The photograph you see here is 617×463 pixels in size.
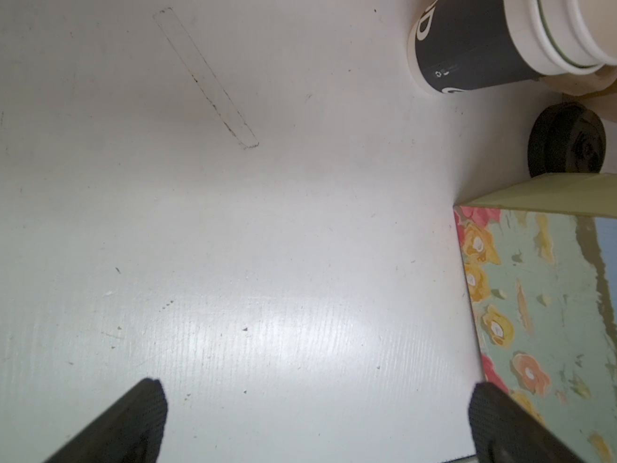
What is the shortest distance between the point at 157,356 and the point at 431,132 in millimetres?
263

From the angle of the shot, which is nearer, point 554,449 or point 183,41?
point 554,449

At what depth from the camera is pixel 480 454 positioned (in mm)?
89

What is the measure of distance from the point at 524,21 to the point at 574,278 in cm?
14.4

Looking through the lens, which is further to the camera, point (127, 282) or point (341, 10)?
point (341, 10)

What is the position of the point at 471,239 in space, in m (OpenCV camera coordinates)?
(0.144, 0.006, 0.271)

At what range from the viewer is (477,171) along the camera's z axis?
289 mm

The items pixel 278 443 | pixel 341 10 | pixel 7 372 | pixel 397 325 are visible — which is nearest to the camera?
pixel 7 372

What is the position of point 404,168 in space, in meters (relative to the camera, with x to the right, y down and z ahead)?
(0.082, -0.050, 0.261)

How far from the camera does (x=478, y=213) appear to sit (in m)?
0.252

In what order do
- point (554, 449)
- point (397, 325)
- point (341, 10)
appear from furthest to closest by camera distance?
1. point (397, 325)
2. point (341, 10)
3. point (554, 449)

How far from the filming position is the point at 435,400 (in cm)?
30.5

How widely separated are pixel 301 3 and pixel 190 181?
138 millimetres

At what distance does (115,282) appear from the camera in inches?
7.75

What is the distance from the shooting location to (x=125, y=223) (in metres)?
0.195

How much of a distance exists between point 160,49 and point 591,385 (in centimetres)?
33.8

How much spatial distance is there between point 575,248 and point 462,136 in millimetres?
133

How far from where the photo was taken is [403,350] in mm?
284

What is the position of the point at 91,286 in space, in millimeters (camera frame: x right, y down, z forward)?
(-129, 30, 193)

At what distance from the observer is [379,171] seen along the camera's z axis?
252mm

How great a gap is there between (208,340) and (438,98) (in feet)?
0.840

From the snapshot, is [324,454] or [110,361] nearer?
[110,361]

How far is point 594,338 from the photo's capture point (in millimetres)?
192
